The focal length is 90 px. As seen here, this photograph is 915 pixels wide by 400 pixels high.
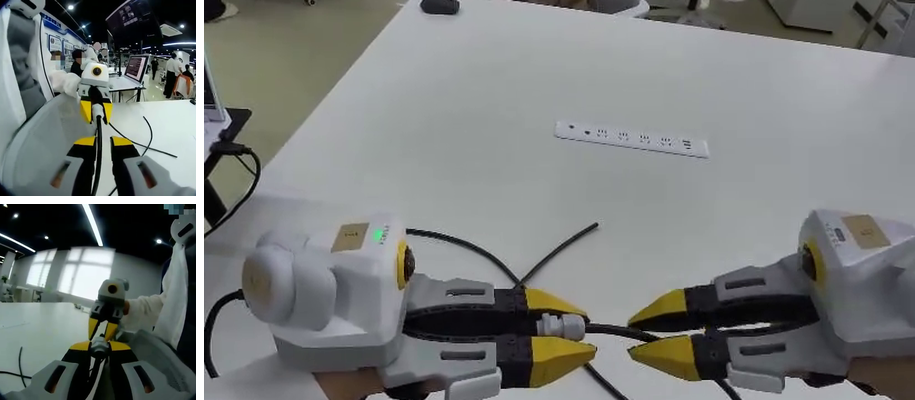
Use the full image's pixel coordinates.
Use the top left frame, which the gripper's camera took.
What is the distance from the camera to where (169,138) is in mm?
282

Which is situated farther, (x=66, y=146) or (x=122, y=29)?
(x=122, y=29)

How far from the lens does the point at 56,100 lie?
0.933ft

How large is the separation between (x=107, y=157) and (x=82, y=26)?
14.134 ft

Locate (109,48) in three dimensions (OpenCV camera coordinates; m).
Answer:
(0.196, -0.912, 1.369)

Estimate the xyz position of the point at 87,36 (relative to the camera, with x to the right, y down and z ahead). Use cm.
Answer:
(-64.3, -338.7, 382.4)

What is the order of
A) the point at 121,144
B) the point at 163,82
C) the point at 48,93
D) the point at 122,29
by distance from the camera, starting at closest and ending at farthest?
1. the point at 121,144
2. the point at 48,93
3. the point at 122,29
4. the point at 163,82

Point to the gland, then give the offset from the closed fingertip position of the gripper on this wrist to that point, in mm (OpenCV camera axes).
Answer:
[97,110], offset (-15, -39, 34)

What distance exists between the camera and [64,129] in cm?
26.9

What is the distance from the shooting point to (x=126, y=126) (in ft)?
1.39

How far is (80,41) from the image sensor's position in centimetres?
375.6

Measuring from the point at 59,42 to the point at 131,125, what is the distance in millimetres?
2742

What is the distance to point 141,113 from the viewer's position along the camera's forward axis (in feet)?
1.70

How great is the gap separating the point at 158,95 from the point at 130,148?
3.29 meters

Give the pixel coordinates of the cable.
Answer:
(97, 139)

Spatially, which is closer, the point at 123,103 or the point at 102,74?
the point at 102,74

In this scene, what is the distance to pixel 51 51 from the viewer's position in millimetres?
1718

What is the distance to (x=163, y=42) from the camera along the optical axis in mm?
3052

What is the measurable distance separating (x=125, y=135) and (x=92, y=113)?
29.2 centimetres
